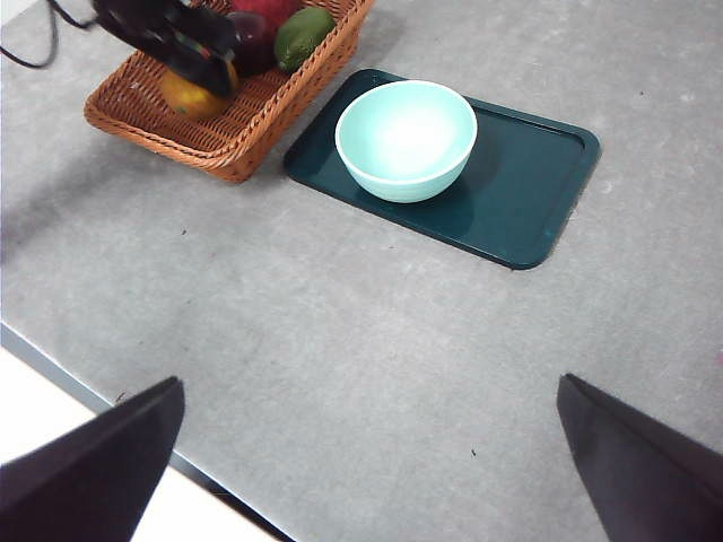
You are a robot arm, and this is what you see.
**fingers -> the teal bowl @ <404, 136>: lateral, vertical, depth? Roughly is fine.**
32 millimetres right, 16 millimetres up and 392 millimetres forward from the fingertips.

